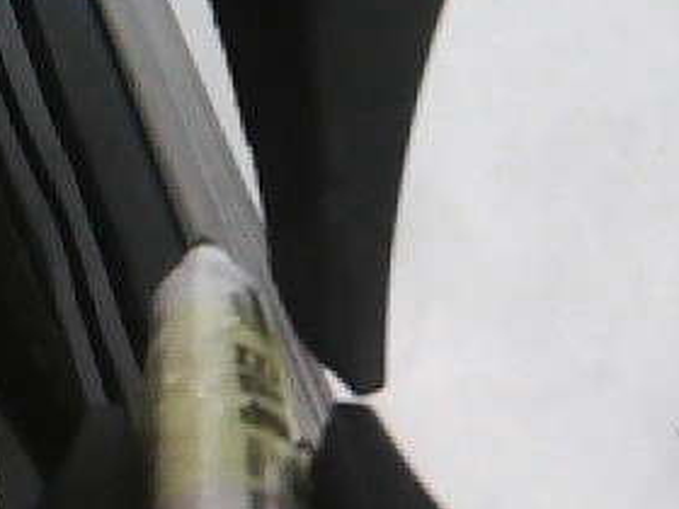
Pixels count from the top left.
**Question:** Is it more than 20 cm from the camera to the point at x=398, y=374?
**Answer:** yes

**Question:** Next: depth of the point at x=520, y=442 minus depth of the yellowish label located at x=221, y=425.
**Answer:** The front-to-back separation from the yellowish label located at x=221, y=425 back to the point at x=520, y=442 is 16.6 cm.

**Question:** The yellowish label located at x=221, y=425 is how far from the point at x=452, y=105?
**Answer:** The estimated distance from the yellowish label located at x=221, y=425 to the point at x=452, y=105 is 20.5 cm.

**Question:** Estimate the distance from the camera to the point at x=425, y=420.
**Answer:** The point at x=425, y=420 has a depth from the camera of 28.2 cm.

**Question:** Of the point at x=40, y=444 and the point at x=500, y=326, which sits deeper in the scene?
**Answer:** Of the point at x=40, y=444 and the point at x=500, y=326, the more remote from the camera is the point at x=500, y=326.

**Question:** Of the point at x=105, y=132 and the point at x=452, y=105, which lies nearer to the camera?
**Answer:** Of the point at x=105, y=132 and the point at x=452, y=105, the one in front from the camera's view is the point at x=452, y=105.

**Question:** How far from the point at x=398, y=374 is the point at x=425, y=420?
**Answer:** Between the point at x=425, y=420 and the point at x=398, y=374, the distance is 1.3 cm.

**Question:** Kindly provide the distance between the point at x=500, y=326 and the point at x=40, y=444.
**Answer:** The Euclidean distance from the point at x=500, y=326 to the point at x=40, y=444 measures 16.5 cm.

